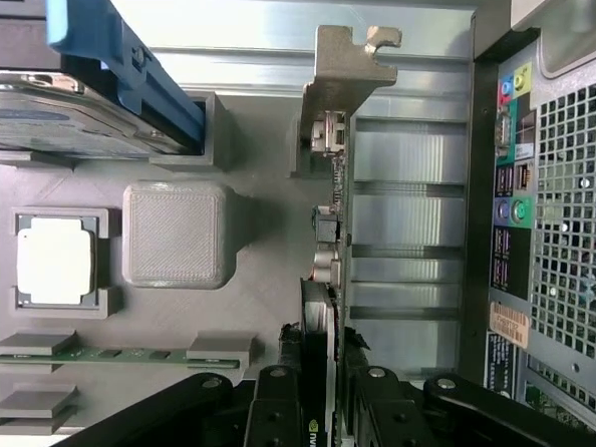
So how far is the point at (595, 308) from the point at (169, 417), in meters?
It's about 0.161 meters.
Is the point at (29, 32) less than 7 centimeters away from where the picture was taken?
No.
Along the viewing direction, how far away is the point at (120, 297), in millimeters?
The camera is 242 millimeters from the point at (120, 297).
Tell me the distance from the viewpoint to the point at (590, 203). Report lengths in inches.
Roughly 6.1 inches from the viewpoint.
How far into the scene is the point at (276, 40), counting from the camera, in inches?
It's about 9.6 inches away.
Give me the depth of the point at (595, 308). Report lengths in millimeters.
154 millimeters from the camera.
